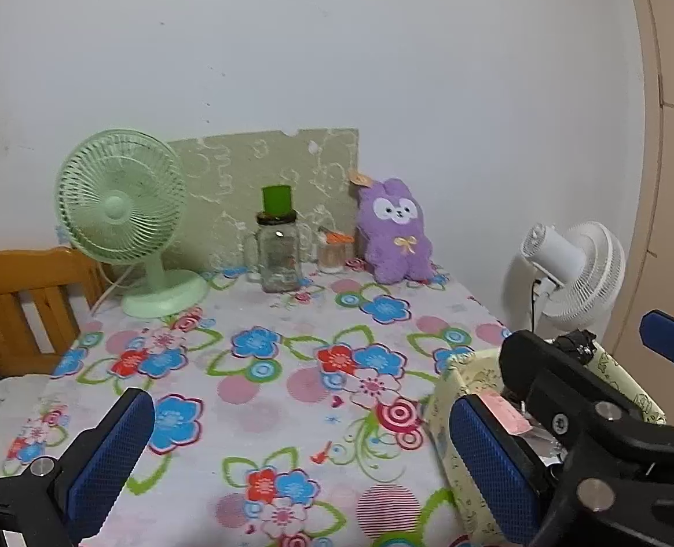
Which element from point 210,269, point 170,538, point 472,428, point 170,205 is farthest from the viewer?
point 210,269

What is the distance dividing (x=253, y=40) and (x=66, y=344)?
82.8 cm

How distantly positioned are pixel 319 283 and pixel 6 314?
31.92 inches

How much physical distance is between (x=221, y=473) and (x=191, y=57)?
0.70 m

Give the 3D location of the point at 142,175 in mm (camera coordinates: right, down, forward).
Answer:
(-273, -144, 439)

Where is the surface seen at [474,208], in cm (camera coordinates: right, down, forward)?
(34.4, -16.3, 83.3)

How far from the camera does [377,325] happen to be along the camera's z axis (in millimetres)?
548

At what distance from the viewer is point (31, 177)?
554 millimetres

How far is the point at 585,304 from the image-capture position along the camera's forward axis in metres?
0.68

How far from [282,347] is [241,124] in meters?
0.45

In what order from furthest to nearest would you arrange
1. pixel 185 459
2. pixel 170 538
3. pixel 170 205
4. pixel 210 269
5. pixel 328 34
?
1. pixel 210 269
2. pixel 328 34
3. pixel 170 205
4. pixel 185 459
5. pixel 170 538

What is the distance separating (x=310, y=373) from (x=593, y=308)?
0.67 m

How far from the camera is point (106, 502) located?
0.211 ft

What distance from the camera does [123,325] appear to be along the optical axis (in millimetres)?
534

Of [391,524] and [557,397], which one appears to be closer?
[557,397]

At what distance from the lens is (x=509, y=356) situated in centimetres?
10.2

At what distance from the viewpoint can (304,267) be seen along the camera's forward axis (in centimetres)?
75.1

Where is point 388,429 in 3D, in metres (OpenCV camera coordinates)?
(0.059, 0.166, 0.356)

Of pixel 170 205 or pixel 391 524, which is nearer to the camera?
pixel 391 524

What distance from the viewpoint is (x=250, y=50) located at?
590mm

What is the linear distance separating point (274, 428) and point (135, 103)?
64.8 centimetres

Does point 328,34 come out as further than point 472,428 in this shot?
Yes

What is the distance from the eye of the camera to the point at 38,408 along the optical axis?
32.7cm
